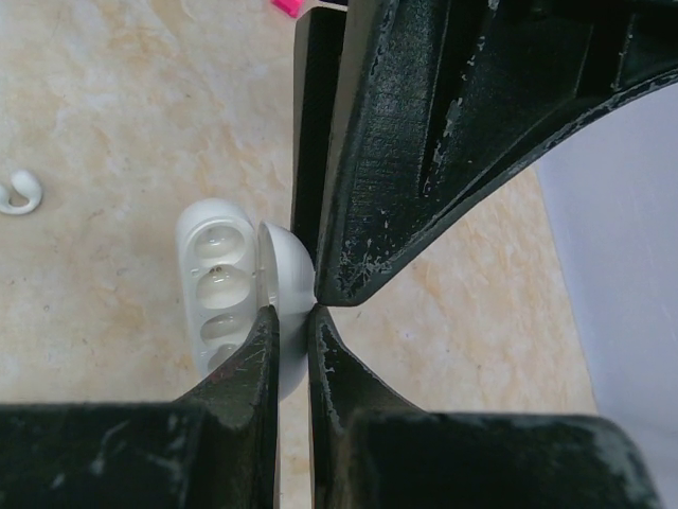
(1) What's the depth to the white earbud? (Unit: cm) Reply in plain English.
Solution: It's 25.0 centimetres away.
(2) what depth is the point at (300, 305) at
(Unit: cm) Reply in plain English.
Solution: About 12.9 centimetres from the camera.
